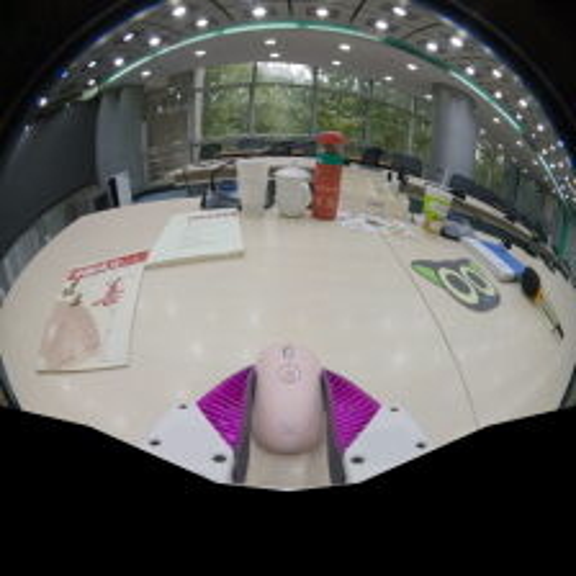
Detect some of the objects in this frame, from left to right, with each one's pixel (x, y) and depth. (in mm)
1. white paper notebook: [194, 235]; 418 mm
2. white cup: [253, 173]; 458 mm
3. white mug: [291, 199]; 497 mm
4. red bottle: [330, 147]; 430 mm
5. beige box: [361, 191]; 612 mm
6. green and black mouse pad: [461, 279]; 359 mm

